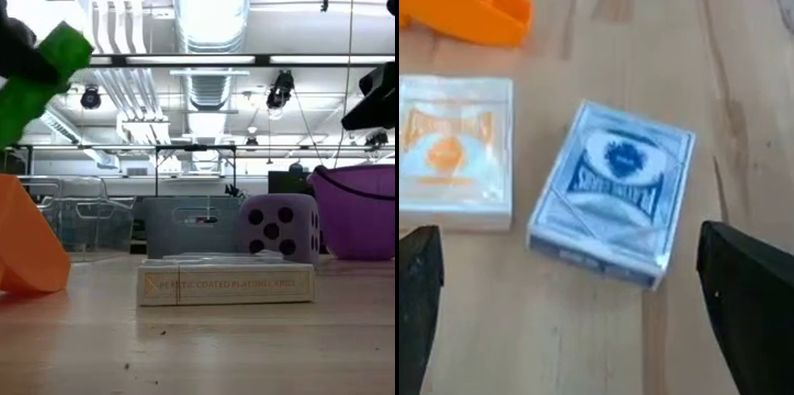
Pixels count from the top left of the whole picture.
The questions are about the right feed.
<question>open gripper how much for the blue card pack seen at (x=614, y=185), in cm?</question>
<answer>6.5</answer>
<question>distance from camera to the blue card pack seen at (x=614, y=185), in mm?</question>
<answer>259</answer>
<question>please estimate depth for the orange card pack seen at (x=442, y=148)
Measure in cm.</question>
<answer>26.7</answer>
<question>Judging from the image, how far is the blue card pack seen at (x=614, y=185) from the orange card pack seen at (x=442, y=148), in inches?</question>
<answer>3.5</answer>
